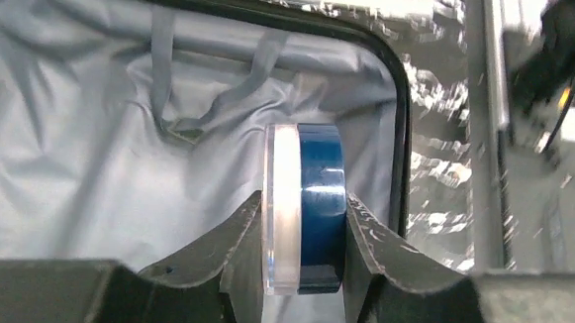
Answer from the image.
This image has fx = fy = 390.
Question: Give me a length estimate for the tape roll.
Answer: Around 5.7 centimeters long.

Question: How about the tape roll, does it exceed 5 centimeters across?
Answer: Nope

